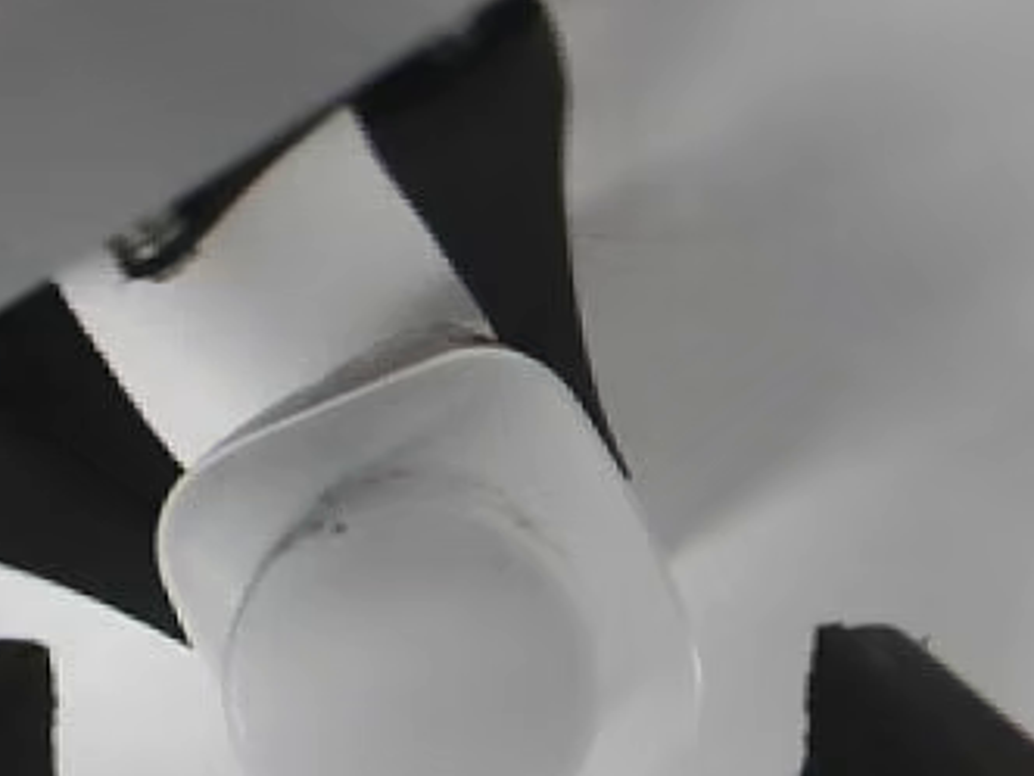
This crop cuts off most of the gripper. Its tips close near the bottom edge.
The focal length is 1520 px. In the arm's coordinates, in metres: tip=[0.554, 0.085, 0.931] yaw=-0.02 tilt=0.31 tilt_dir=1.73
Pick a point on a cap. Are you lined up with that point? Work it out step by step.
Cap: at (403, 687)
Spot straight below the gripper: (454, 629)
Gap right in the image ≈ -0.005 m
Gap up in the image ≈ -0.006 m
Image right, in the arm's axes = (cos(yaw), sin(yaw)) = (cos(-0.02), sin(-0.02)) = (1.000, -0.020)
Image up, in the arm's axes = (-sin(yaw), cos(yaw)) = (0.020, 1.000)
Move = gap right × image right + gap up × image up = -0.005 × (1.000, -0.020) + (-0.006) × (0.020, 1.000) = (-0.005, -0.006) m
New position = tip + move = (0.554, 0.085) + (-0.005, -0.006) = (0.549, 0.079) m
Distance to move = √((-0.005)² + (-0.006)²) = 0.008 m
Lined up (within 0.02 m)? 0.008 < 0.02, so yes
